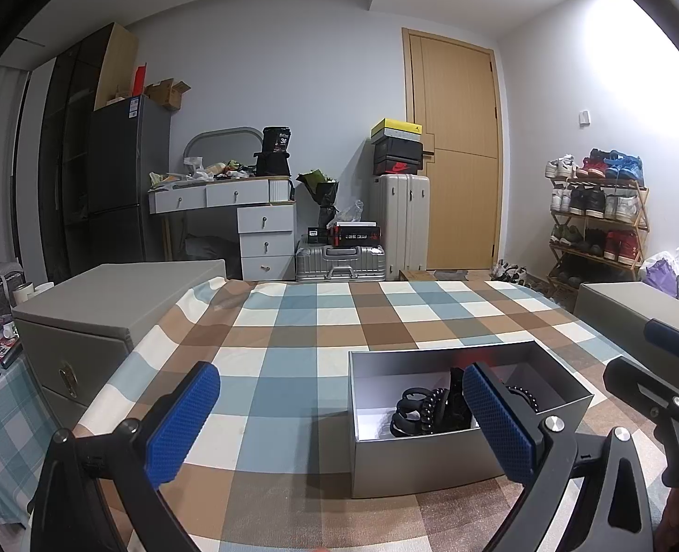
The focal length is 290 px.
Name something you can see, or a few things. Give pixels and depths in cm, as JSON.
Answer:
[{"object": "grey case", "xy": [103, 310], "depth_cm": 32.3}]

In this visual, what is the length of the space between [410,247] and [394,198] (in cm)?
31.6

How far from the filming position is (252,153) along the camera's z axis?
1.859m

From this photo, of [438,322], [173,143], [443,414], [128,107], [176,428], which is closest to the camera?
[176,428]

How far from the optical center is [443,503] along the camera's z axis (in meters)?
0.137

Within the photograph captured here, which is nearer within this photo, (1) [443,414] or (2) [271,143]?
(1) [443,414]

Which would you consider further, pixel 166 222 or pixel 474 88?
pixel 474 88

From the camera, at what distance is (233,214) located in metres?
1.992

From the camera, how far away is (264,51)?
1691mm

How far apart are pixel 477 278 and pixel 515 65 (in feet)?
6.520

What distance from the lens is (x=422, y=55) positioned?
71.06 inches

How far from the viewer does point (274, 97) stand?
1819 mm

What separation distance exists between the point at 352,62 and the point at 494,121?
1.317 metres

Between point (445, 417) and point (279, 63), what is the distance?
7.873 feet

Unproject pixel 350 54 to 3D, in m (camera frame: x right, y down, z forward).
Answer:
(0.087, -1.749, 1.767)

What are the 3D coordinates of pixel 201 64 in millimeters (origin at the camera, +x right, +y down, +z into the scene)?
(-1112, -1724, 1651)

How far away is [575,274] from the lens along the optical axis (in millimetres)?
1263

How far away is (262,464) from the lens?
175mm
